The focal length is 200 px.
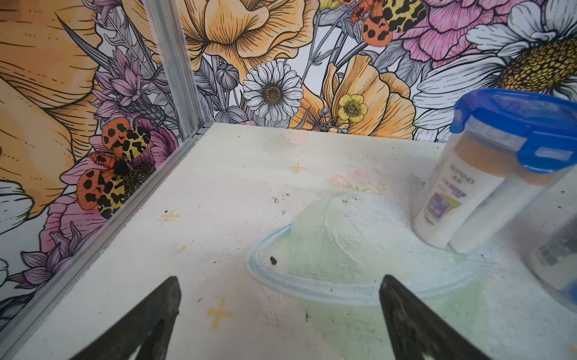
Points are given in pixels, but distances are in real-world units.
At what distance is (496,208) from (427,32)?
291 mm

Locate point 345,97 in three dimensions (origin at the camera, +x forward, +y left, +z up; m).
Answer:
(0.406, -0.128, 0.145)

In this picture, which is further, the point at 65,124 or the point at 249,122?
the point at 249,122

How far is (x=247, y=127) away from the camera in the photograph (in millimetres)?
433

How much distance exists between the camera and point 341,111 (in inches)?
16.73

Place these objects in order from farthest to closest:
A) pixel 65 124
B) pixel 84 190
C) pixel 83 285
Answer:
pixel 84 190 > pixel 65 124 > pixel 83 285

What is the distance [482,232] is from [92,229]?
469mm

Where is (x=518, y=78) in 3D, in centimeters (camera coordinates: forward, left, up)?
(34.2, -40.1, 15.2)

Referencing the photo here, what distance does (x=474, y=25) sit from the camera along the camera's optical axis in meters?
0.31

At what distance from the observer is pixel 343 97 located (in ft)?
1.33

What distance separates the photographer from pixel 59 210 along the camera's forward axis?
24.5cm

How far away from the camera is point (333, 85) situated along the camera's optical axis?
396mm

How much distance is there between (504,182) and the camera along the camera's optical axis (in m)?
0.16

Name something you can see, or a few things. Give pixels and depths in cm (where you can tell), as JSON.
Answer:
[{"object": "white bottle", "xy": [459, 200], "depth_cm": 18.5}, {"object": "lidded clear cup", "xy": [487, 174]}]

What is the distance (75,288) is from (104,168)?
0.534ft

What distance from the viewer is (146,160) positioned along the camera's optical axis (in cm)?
37.1

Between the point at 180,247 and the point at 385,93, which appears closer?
the point at 180,247

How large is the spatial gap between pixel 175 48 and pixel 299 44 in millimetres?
237
